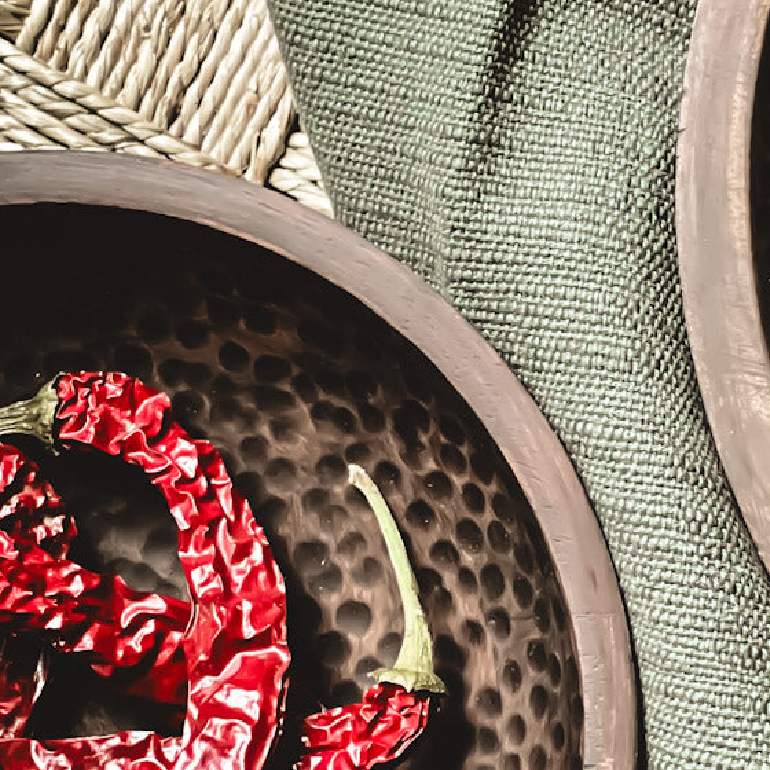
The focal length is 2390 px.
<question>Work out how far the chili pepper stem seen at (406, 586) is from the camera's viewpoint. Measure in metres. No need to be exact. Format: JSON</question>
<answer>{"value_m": 0.52}</answer>
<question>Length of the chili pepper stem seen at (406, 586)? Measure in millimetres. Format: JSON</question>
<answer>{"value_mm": 51}</answer>
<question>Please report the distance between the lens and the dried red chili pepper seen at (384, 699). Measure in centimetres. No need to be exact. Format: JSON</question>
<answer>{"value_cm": 52}</answer>
